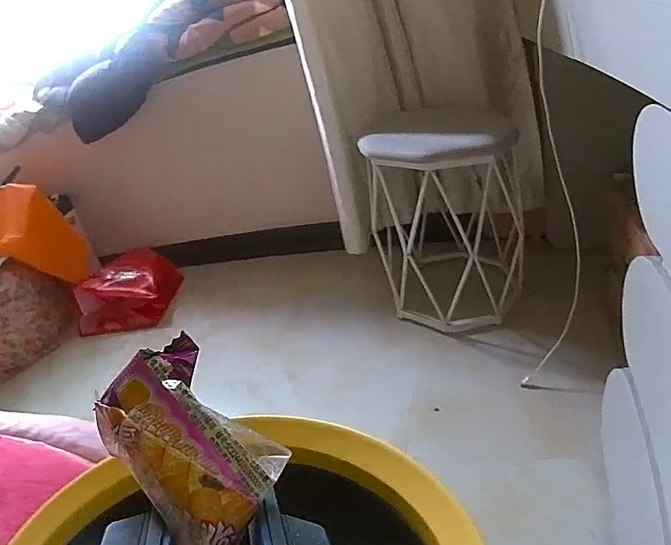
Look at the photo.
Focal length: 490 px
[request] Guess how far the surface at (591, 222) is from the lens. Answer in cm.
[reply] 121.5
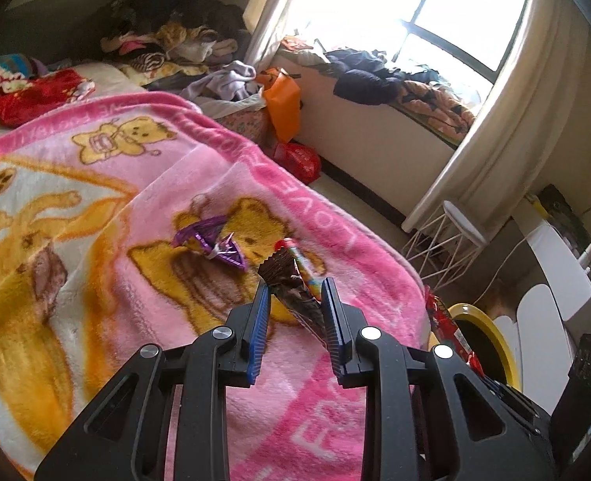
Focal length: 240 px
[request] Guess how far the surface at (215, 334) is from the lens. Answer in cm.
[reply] 7.5
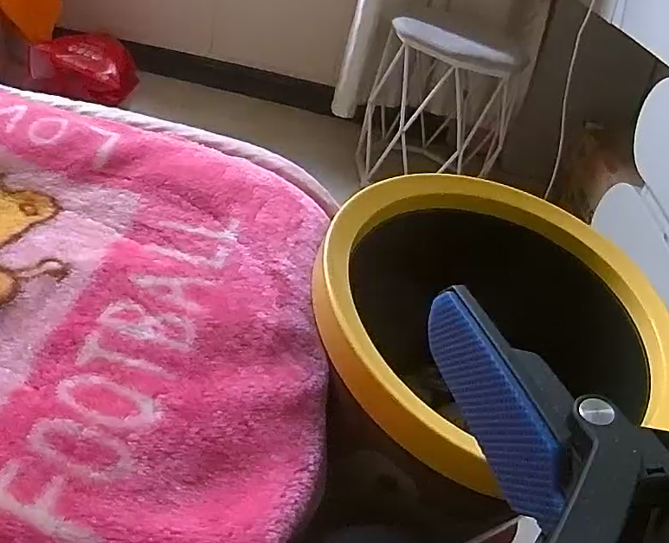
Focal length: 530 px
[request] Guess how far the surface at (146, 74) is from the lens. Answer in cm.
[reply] 155.7
